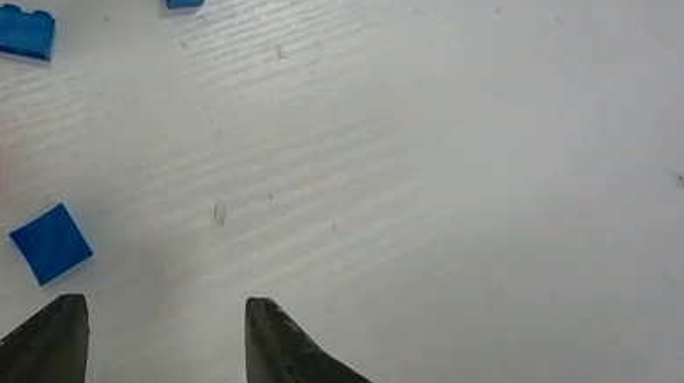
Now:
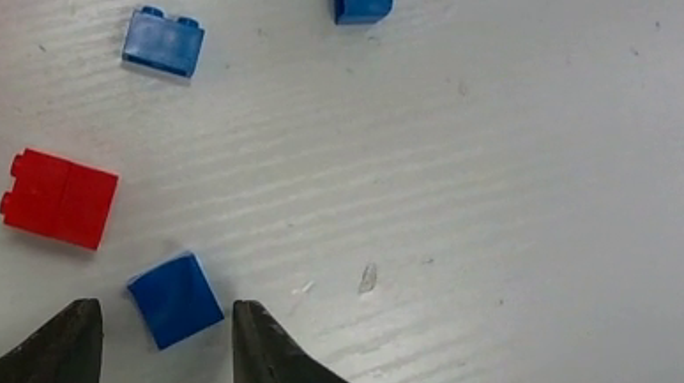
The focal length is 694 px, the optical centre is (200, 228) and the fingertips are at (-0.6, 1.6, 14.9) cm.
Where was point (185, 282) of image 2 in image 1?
[58, 228]
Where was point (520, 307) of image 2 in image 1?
[355, 230]
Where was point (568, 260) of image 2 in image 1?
[389, 188]
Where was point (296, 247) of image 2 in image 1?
[155, 194]
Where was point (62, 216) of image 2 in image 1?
out of view
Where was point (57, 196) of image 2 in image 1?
out of view
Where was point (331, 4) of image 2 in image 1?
out of view
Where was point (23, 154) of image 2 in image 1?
out of view
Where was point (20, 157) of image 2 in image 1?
out of view
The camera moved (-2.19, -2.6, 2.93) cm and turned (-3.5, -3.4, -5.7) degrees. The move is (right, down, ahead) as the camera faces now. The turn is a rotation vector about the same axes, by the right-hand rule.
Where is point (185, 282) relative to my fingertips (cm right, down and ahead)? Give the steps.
In image 1: (58, 228)
Lens distortion: small
Corrected for the turn = (58, 228) rotated by (3.5, 3.4, 5.7) degrees = (103, 174)
Disparity in y = 174 - 282 = -108 px
Pixels from centre = 174 - 228 = -54 px
Depth = (focal length * move down - pixels from centre * move ahead) / disparity = (694 * (-2.6) - (-54) * 2.93) / (-108) = (-1804.4 - (-158.22)) / (-108) = -1646.18 / (-108) = 15.2 cm
Right of the camera = (x - centre x) * depth / focal length = (185 - 200) * 15.2 / 694 = -0.3 cm
Down from the camera = (y - centre y) * depth / focal length = (282 - 228) * 15.2 / 694 = 1.2 cm
Offset = (right, down, depth) - fingertips = (-0.3, 1.2, 15.2) - (-0.6, 1.6, 14.9) = (0.3, -0.4, 0.3) cm
Between the fingers? maybe
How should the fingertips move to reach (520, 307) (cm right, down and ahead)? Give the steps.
In image 1: (355, 230)
Lens distortion: small
Corrected for the turn = (355, 230) rotated by (3.5, 3.4, 5.7) degrees = (400, 205)
Disparity in x = 400 - 520 = -120 px
Pixels from centre = 400 - 200 = 200 px
Depth = (focal length * move right - pixels from centre * move ahead) / disparity = (694 * (-2.19) - 200 * 2.93) / (-120) = (-1519.86 - 586) / (-120) = -2105.86 / (-120) = 17.5 cm
Right of the camera = (x - centre x) * depth / focal length = (520 - 200) * 17.5 / 694 = 8.1 cm
Down from the camera = (y - centre y) * depth / focal length = (307 - 228) * 17.5 / 694 = 2.0 cm
Offset = (right, down, depth) - fingertips = (8.1, 2.0, 17.5) - (-0.6, 1.6, 14.9) = (8.7, 0.4, 2.6) cm
Between the fingers? no
